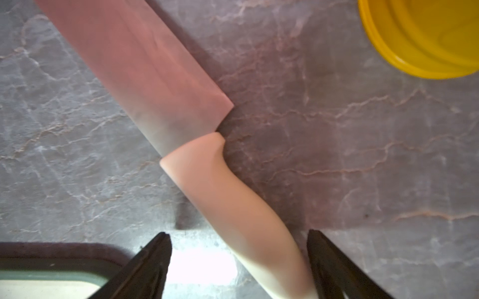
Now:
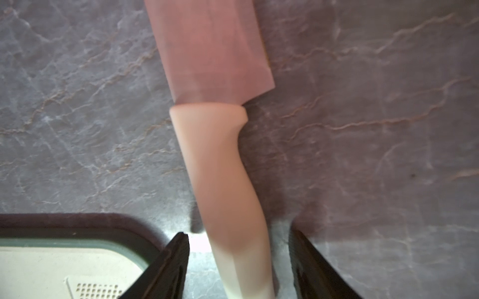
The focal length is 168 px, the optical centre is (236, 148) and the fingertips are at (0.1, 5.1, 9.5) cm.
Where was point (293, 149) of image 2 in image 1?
[270, 189]
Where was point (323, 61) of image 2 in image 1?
[296, 120]
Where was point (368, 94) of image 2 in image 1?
[330, 148]
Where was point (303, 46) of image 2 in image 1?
[280, 107]
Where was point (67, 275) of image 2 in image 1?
out of view
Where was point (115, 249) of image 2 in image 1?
[96, 282]
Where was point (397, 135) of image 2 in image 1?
[353, 182]
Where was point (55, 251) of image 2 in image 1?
[28, 284]
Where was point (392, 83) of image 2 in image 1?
[348, 141]
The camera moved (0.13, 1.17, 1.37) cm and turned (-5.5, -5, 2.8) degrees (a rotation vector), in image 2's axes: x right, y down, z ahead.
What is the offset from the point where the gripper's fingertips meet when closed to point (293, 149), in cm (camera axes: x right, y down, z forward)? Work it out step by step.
In image 1: (270, 189)
Lens distortion: small, but non-square pixels can throw off triangulation
Depth by eye ≈ 8.7 cm
Right of the camera = (x - centre x) * depth / focal length = (293 - 236) * 8.7 / 168 = 3.0 cm
Down from the camera = (y - centre y) * depth / focal length = (149 - 148) * 8.7 / 168 = 0.1 cm
Offset = (right, down, depth) - fingertips = (3.0, 0.1, 8.7) - (0.1, 5.1, 9.5) = (2.9, -5.0, -0.8) cm
Between the fingers? no
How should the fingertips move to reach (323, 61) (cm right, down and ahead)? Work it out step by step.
In image 1: (296, 120)
Lens distortion: small
With the camera's turn undone = (296, 120) rotated by (5.5, 5, -2.8) degrees = (313, 98)
Shift in y = 98 - 61 = 37 px
Pixels from centre = 98 - 148 = -50 px
Depth = (focal length * move down - pixels from centre * move ahead) / shift = (168 * 1.17 - (-50) * 1.37) / 37 = (196.56 - (-68.5)) / 37 = 265.06 / 37 = 7.2 cm
Right of the camera ≈ 3.8 cm
Down from the camera ≈ -3.5 cm
Offset = (right, down, depth) - fingertips = (3.8, -3.5, 7.2) - (0.1, 5.1, 9.5) = (3.7, -8.6, -2.3) cm
Between the fingers? no
